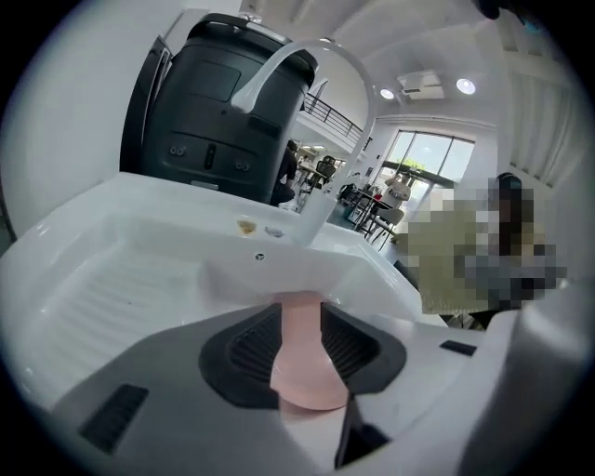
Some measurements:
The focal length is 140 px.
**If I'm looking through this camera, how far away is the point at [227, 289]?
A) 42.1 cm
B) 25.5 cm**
B

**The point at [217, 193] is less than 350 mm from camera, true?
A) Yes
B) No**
A

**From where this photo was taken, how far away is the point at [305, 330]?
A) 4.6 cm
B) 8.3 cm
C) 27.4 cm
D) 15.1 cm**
C

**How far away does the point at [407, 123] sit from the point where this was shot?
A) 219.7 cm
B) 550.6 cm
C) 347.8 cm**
C

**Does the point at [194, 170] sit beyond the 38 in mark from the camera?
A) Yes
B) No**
B

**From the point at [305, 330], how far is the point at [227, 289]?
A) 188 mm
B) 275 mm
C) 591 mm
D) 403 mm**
A

